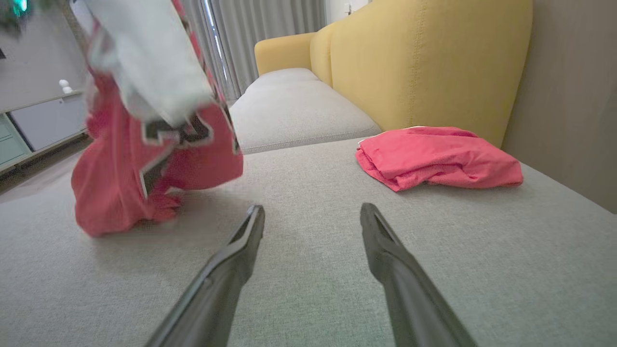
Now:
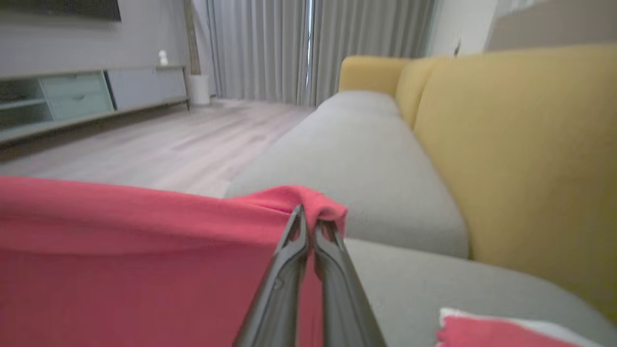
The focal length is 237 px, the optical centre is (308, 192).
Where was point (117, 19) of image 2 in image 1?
[3, 57]
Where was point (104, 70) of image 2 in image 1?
[6, 112]
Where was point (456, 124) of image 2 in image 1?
[357, 64]
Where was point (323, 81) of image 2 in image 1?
[242, 72]
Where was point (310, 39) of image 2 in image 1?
[216, 35]
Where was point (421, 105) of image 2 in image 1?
[332, 64]
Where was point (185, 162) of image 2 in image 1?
hidden
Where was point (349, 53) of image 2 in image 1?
[258, 40]
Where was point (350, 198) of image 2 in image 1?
[293, 129]
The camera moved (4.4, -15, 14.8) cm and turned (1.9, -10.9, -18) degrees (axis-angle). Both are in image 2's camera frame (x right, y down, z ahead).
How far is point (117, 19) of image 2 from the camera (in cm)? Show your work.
Match in image 1: (3, 57)
Lens distortion: too large to triangulate
Depth by eye ≈ 204.7 cm
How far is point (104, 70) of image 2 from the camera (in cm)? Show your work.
Match in image 1: (6, 112)
Lens distortion: too large to triangulate
Depth by eye ≈ 180.3 cm
